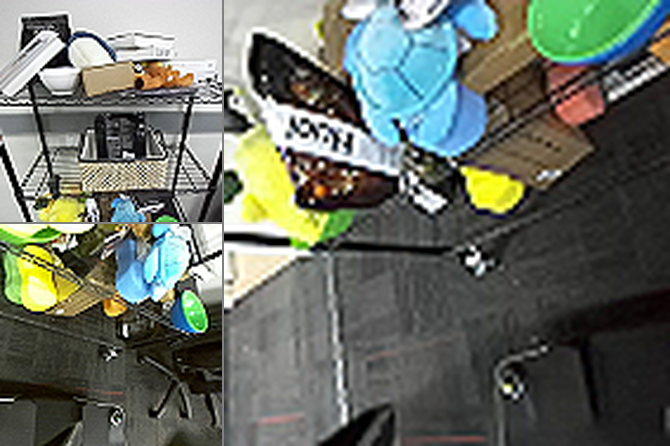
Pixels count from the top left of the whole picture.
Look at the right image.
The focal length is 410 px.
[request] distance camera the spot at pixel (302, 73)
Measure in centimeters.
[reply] 66.2 centimeters
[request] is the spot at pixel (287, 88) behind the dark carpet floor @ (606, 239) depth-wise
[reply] no
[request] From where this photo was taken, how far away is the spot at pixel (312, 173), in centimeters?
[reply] 67.9 centimeters
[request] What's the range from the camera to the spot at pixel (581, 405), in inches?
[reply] 31.0 inches
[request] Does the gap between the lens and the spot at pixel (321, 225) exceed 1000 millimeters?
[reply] no
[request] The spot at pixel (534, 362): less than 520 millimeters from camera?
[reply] no
